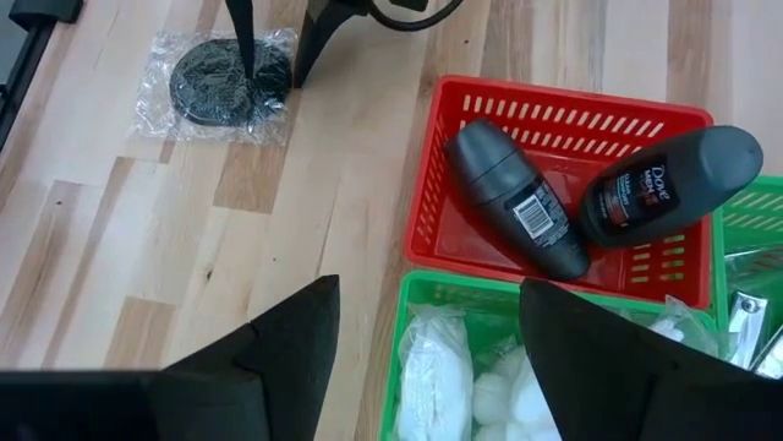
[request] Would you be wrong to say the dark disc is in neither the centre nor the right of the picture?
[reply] no
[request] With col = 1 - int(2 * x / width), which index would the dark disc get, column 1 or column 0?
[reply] column 1
